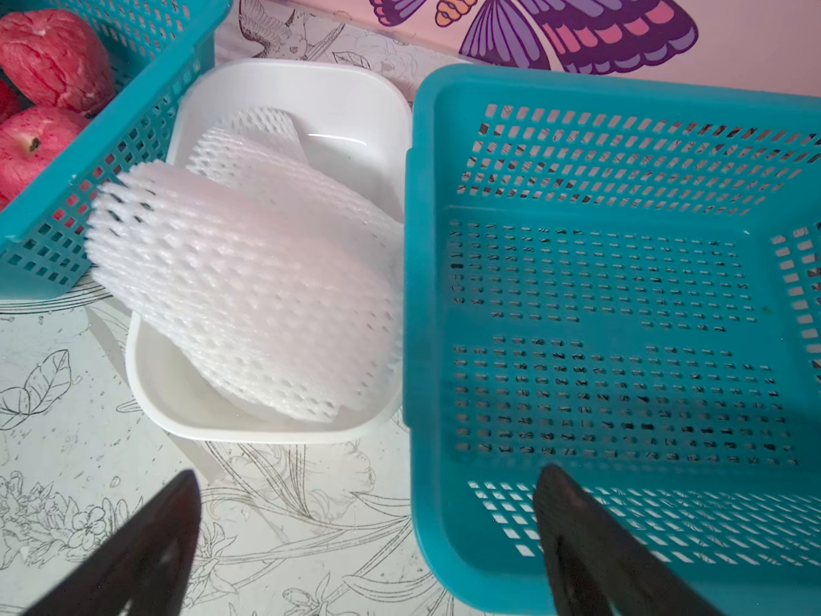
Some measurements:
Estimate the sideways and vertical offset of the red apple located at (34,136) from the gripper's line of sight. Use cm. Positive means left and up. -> (21.3, 5.9)
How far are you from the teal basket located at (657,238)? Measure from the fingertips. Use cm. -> 34.5
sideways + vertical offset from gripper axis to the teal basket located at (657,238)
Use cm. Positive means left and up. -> (-24.7, -2.5)
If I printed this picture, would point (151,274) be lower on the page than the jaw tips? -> no
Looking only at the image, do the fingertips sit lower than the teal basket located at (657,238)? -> yes
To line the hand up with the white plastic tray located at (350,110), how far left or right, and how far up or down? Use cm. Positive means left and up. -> (1.8, 6.8)
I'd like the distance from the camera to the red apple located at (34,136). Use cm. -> 23.3
